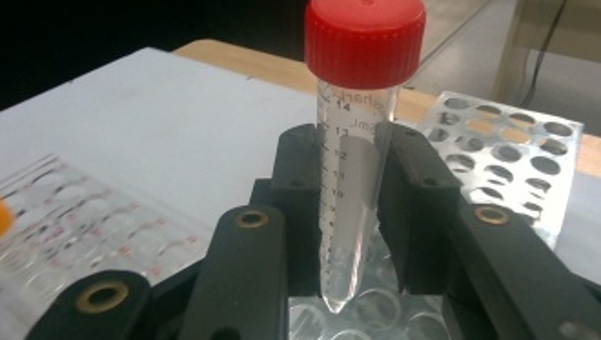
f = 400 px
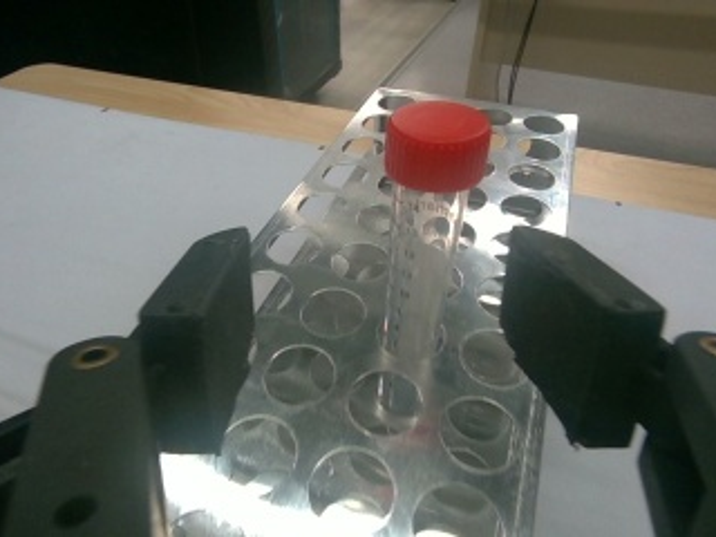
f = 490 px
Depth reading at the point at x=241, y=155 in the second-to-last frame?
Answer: The picture puts the point at x=241, y=155 in the second-to-last frame at a depth of 38.6 centimeters.
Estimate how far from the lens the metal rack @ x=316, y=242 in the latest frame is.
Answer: The estimated depth of the metal rack @ x=316, y=242 in the latest frame from the camera is 16.8 centimeters.
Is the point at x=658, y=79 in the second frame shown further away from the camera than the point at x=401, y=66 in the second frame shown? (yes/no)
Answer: no
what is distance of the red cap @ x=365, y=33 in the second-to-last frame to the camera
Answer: The red cap @ x=365, y=33 in the second-to-last frame is at a depth of 5.5 centimeters.
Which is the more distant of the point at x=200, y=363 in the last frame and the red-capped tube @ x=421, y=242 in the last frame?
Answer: When the point at x=200, y=363 in the last frame and the red-capped tube @ x=421, y=242 in the last frame are compared by camera distance, the farther is the red-capped tube @ x=421, y=242 in the last frame.
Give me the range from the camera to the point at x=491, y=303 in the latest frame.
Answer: Measured from the camera, the point at x=491, y=303 in the latest frame is 14.8 centimeters away.
